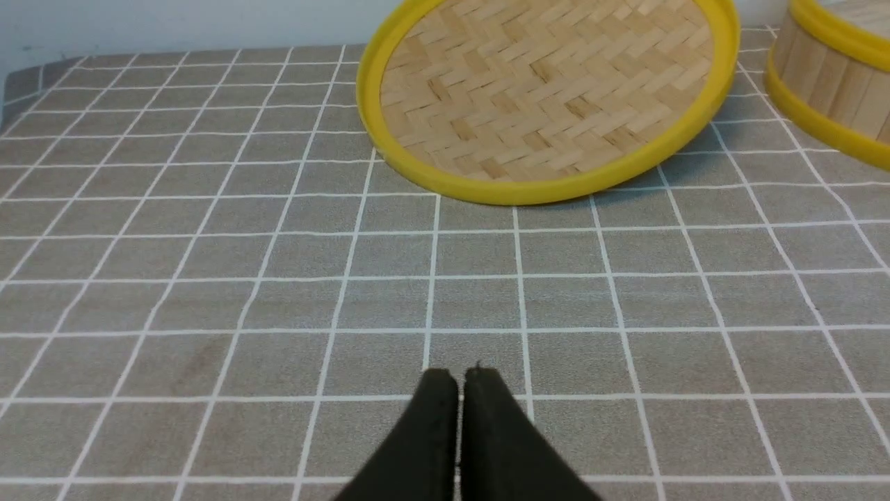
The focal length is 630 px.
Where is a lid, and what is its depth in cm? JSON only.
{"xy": [549, 97], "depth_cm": 42.8}
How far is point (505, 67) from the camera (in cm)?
45.0
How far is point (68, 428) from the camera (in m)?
0.27
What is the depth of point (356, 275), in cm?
34.1
